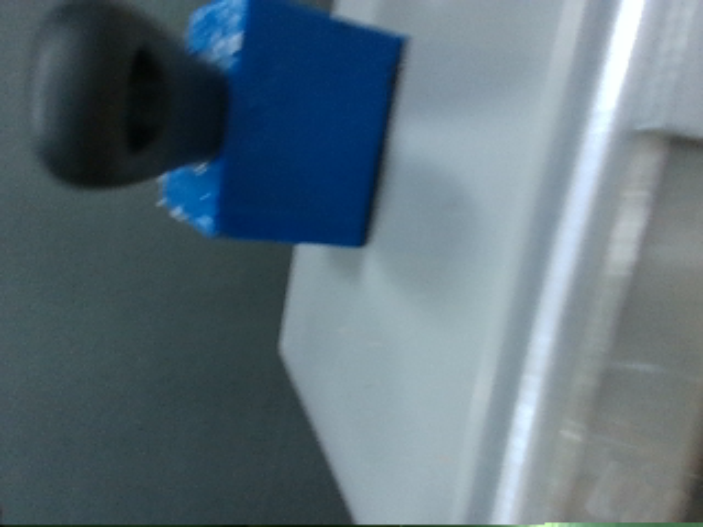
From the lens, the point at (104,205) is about 45.3 cm away.
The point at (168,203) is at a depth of 17.0 cm.
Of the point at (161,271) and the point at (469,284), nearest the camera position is the point at (469,284).
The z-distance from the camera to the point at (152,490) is 54.8 cm.
